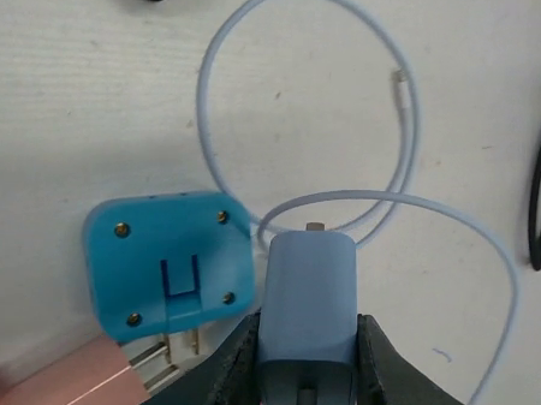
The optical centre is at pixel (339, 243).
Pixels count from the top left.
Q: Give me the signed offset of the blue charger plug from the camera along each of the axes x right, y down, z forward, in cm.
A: (-0.9, 1.1, 13.3)
